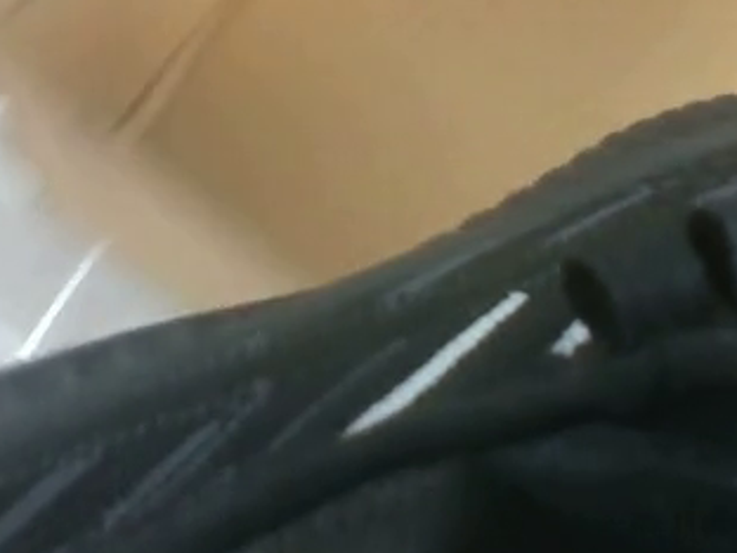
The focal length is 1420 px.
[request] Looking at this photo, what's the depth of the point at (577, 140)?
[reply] 41.9 cm
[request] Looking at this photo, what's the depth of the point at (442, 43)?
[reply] 42.7 cm
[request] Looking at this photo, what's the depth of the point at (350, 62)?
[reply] 42.5 cm
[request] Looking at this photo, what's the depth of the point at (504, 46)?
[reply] 42.7 cm
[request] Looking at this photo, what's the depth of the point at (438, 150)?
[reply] 41.7 cm
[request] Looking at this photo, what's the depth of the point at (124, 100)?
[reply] 41.4 cm
